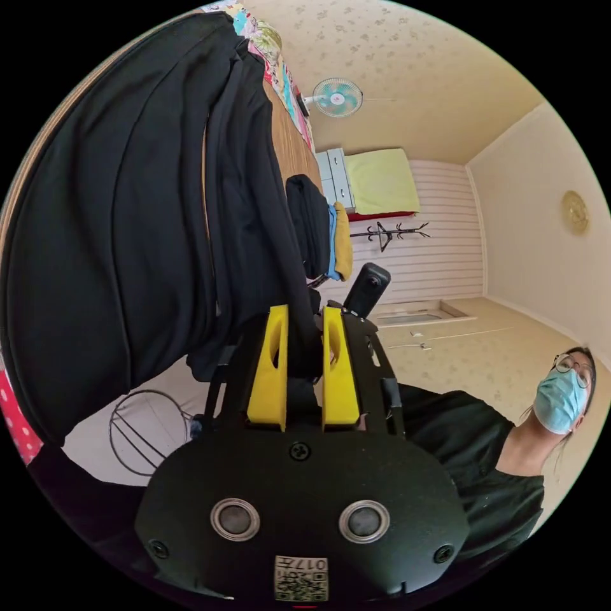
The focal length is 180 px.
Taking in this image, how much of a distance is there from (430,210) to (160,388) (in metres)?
3.701

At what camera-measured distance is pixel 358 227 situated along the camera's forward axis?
2.546 metres

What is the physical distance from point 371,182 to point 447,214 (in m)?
1.417

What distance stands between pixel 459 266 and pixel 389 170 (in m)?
1.938

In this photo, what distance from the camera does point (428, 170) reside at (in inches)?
78.60

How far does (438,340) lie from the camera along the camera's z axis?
143.7cm

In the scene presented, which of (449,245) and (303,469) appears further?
(449,245)

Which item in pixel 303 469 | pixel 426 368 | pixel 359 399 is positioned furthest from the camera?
pixel 426 368

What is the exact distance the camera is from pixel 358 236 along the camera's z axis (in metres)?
2.566

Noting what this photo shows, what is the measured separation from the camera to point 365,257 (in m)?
2.719

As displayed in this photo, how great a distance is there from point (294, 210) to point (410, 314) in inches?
107.24

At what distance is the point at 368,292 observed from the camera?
234 mm

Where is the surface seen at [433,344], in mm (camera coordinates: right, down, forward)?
(1150, 280, 1415)

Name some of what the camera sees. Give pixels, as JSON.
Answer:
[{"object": "black pants", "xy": [127, 216]}]

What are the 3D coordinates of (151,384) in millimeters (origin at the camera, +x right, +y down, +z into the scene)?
(-767, 349, 643)

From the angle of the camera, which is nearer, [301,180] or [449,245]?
[301,180]

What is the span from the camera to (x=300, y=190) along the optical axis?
1.885ft

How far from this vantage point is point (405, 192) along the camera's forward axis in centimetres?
199.3
